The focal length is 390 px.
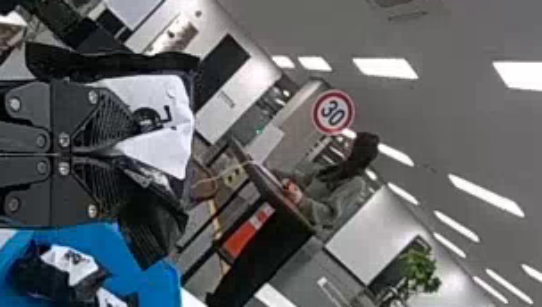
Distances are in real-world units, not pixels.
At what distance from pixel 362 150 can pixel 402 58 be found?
1.842 meters

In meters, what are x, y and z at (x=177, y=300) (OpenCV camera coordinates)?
(-0.140, 0.219, 0.571)

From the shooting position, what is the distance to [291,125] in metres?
6.187

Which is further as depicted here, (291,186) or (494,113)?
(494,113)

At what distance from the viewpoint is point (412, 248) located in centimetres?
765.6

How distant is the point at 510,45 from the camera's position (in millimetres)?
2666

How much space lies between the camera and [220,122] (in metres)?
7.673

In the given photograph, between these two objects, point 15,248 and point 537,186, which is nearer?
point 15,248

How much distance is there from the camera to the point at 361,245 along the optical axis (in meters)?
7.745

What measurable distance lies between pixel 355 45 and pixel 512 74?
201.3 cm

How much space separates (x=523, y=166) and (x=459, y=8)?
6.273ft

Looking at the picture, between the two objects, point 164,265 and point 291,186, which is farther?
point 291,186

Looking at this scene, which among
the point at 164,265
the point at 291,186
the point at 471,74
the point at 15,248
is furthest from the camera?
the point at 471,74

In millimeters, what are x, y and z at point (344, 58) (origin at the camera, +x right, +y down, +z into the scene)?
(955, -1239, 5045)

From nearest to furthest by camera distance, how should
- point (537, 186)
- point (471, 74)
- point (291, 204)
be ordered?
point (291, 204) → point (471, 74) → point (537, 186)

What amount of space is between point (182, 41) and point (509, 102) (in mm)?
5855

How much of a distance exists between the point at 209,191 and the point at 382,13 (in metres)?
2.557

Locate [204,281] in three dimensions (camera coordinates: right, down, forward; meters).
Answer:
(-0.528, 1.004, 3.029)

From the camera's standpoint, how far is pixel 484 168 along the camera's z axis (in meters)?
4.484

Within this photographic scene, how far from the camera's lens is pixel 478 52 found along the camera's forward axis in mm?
2979

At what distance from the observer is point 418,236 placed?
25.370 ft

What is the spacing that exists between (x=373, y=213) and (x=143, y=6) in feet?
19.240

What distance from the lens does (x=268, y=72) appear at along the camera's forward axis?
773.4cm
